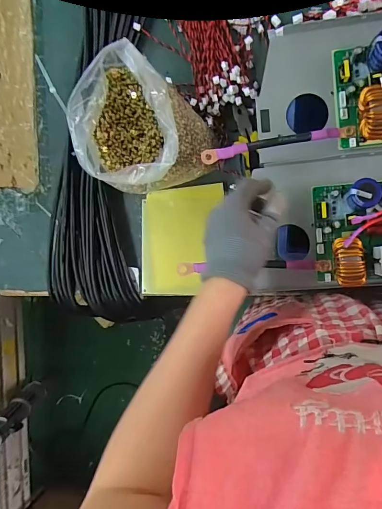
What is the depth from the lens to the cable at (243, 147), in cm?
45.6
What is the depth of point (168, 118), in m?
0.449
